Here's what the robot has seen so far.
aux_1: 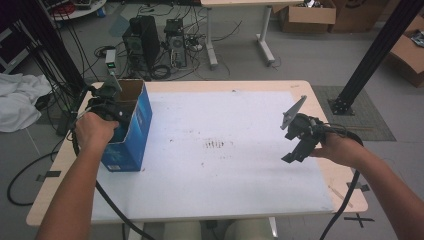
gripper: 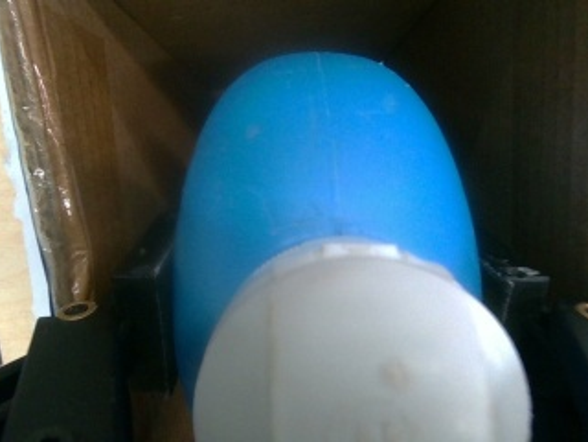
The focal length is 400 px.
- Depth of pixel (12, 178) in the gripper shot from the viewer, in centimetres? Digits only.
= 22.0
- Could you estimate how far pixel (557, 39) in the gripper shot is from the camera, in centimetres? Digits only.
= 7.8
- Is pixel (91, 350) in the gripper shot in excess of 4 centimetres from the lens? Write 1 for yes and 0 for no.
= 1
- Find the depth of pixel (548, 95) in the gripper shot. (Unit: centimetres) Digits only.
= 8.2
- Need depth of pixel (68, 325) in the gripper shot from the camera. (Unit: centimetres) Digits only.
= 6.5
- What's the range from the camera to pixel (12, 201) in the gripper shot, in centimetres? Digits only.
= 22.8
